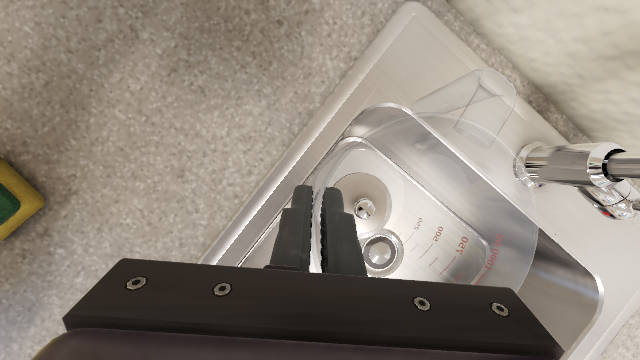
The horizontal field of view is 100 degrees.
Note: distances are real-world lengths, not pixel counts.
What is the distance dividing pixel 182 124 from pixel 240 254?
0.149m

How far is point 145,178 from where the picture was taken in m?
0.277

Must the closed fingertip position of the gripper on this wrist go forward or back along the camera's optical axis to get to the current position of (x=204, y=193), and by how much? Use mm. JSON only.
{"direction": "forward", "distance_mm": 120}

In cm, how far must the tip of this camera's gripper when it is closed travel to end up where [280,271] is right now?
9.1

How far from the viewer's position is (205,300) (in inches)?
2.48

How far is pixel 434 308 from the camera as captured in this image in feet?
0.223

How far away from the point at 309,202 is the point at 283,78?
0.191 meters

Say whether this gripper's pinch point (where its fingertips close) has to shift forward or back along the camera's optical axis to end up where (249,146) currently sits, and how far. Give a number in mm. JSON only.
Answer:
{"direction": "forward", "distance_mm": 122}

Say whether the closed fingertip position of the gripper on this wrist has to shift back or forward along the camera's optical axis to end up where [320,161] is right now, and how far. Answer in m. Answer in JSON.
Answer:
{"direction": "forward", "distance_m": 0.129}

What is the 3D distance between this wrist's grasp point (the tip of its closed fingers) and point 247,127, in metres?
0.157

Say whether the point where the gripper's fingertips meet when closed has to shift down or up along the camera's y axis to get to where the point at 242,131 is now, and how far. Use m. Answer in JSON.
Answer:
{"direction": "up", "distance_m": 0.064}

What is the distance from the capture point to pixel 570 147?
0.264m

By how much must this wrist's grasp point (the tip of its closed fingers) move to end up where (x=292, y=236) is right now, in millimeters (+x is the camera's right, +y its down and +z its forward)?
(-9, 11, -54)

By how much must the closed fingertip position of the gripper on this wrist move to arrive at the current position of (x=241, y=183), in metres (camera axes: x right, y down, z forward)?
(-0.082, -0.009, 0.124)

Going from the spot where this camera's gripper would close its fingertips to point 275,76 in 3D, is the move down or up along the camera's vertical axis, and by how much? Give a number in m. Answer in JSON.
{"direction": "up", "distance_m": 0.122}

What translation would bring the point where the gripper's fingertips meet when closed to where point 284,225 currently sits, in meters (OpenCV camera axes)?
(-0.014, 0.007, -0.046)

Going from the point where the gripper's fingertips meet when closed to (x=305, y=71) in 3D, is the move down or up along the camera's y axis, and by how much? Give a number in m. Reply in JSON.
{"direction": "up", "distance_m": 0.128}

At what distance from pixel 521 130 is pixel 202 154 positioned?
1.183ft

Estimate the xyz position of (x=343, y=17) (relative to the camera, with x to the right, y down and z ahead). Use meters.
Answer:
(0.025, -0.173, 0.287)

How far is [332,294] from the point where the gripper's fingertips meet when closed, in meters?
0.096
